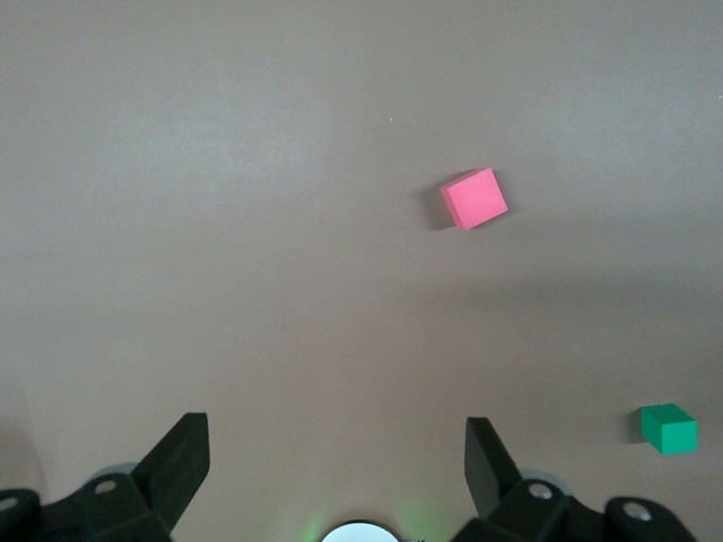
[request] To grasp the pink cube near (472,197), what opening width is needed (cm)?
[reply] Approximately 6.5 cm
